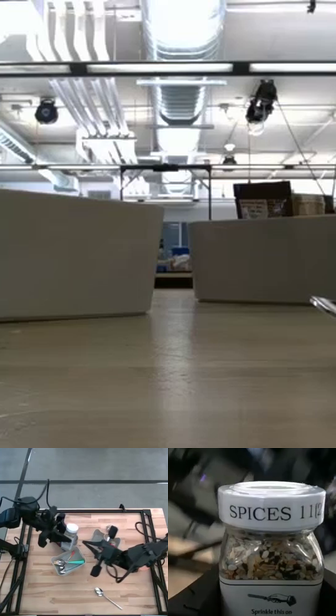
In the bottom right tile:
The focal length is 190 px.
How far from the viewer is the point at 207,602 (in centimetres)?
6.6

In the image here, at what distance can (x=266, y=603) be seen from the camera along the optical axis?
0.075 m

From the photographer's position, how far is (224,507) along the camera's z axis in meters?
0.072

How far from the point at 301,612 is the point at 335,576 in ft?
0.075

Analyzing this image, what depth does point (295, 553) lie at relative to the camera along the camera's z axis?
7.1 centimetres

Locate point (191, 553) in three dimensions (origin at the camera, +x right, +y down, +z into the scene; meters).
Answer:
(-0.252, 0.089, 0.788)

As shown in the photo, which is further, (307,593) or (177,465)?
(177,465)

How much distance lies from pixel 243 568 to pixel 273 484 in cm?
3.9

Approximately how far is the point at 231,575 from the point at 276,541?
0.022 metres

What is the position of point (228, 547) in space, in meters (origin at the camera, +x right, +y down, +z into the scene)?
(-0.009, 0.006, 0.076)

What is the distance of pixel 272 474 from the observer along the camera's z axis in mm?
217

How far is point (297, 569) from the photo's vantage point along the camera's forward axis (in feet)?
0.234

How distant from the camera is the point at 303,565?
0.071 metres

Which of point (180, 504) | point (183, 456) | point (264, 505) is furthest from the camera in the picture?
point (180, 504)

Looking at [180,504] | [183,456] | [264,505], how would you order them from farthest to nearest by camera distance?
[180,504], [183,456], [264,505]

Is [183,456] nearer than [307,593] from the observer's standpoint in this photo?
No

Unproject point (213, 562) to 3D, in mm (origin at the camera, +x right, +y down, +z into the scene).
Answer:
(-178, 140, 877)

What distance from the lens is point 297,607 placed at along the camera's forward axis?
0.075m

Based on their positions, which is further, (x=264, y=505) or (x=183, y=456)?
(x=183, y=456)

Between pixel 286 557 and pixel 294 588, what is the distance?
0.013m

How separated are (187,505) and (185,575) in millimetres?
518

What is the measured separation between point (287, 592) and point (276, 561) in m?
0.013

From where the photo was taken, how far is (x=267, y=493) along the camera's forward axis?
6.9cm
